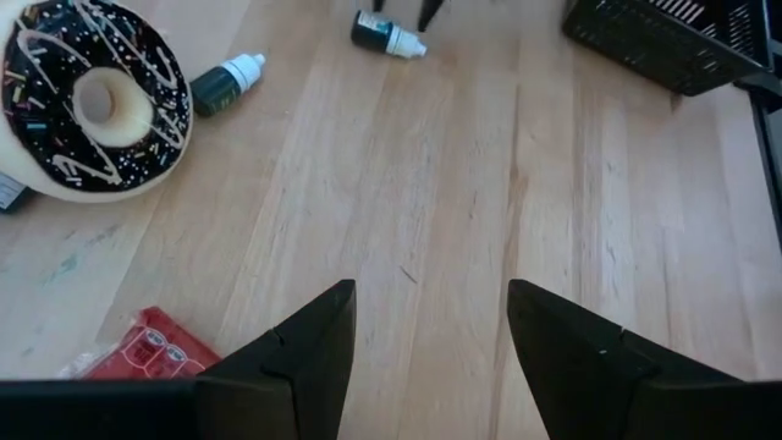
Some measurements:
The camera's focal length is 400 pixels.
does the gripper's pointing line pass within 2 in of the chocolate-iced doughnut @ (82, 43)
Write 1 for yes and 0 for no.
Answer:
0
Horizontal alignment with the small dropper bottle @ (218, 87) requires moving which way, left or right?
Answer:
The small dropper bottle @ (218, 87)? left.
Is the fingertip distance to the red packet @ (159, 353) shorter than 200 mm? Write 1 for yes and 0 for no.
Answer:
1
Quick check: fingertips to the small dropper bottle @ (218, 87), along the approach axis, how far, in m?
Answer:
Something like 0.121 m.
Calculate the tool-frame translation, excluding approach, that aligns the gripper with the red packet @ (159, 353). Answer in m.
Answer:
The sideways and vertical offset from the gripper's axis to the red packet @ (159, 353) is 0.102 m left and 0.045 m down.
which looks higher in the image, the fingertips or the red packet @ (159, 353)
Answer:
In the image, the fingertips appear higher than the red packet @ (159, 353).
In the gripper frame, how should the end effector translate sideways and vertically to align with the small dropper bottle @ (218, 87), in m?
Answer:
The alignment correction needed for the small dropper bottle @ (218, 87) in gripper coordinates is 0.103 m left and 0.052 m up.
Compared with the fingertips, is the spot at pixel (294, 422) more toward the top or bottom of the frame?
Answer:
The spot at pixel (294, 422) is nearer the bottom of the frame than the fingertips.
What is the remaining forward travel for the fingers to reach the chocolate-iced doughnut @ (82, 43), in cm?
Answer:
6.1 cm ahead.
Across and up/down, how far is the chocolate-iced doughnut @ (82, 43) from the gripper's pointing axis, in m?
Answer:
The gripper should go 0.125 m left and 0.069 m up.
